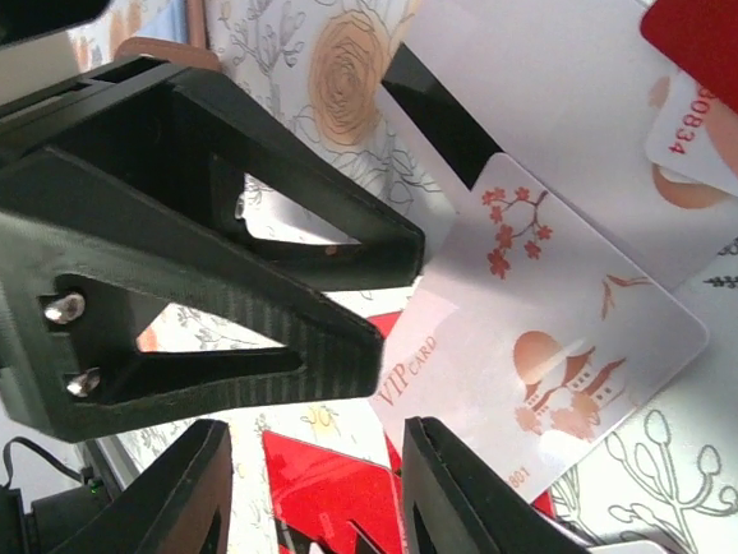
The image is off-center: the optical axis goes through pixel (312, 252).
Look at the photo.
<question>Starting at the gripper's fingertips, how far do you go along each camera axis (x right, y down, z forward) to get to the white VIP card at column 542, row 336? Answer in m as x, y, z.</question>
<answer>[0.045, -0.017, 0.018]</answer>
